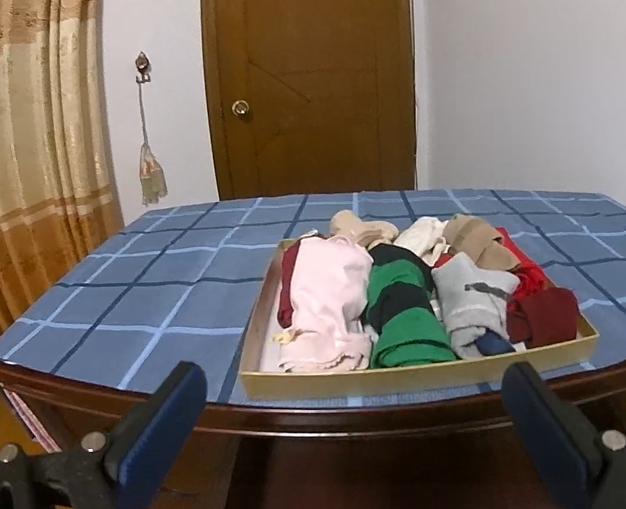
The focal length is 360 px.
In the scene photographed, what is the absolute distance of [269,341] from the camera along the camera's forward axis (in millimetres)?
332

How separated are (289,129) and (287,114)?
0.062 metres

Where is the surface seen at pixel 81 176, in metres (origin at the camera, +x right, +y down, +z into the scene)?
(-0.859, -0.287, 1.096)

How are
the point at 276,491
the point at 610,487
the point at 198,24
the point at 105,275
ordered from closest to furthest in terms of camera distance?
the point at 610,487 → the point at 276,491 → the point at 105,275 → the point at 198,24

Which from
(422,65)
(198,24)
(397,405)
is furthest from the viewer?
(422,65)

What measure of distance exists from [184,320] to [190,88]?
116.1 centimetres

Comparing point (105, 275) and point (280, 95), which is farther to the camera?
point (280, 95)

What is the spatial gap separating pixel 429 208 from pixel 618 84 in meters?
0.626

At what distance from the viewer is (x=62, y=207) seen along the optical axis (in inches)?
44.54

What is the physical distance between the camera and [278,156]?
4.704ft

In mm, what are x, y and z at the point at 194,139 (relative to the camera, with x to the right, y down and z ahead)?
(-478, -454, 1315)

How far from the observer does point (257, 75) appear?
1278mm

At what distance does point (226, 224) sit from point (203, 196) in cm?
84.1

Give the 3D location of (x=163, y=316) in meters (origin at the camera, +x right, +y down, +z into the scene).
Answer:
(-0.177, 0.071, 0.390)

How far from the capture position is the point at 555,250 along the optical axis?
1.426 ft

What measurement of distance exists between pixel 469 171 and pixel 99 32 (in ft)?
5.242

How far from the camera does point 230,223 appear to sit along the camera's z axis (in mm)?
655

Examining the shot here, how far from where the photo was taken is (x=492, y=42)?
968 mm

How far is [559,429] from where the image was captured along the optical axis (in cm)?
6.2

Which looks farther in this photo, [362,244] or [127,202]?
[127,202]

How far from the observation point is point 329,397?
0.848ft

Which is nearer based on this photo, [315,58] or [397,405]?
[397,405]

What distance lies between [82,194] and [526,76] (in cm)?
157.2
